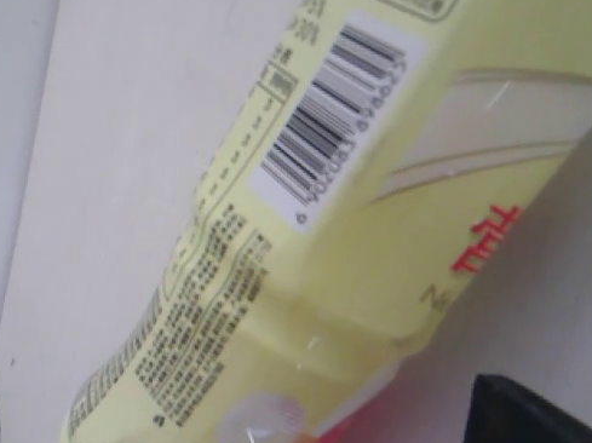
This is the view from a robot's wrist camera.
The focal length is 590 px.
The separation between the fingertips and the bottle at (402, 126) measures 6 cm.
